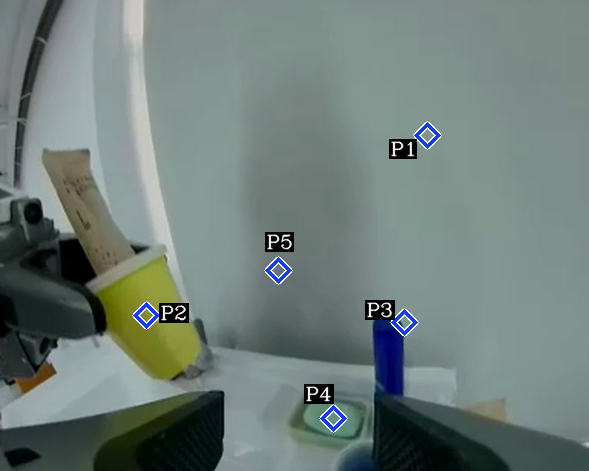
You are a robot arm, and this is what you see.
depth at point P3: 41.5 centimetres
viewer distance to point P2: 11.9 centimetres
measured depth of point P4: 27.0 centimetres
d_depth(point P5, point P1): 17.5 centimetres
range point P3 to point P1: 34.9 centimetres
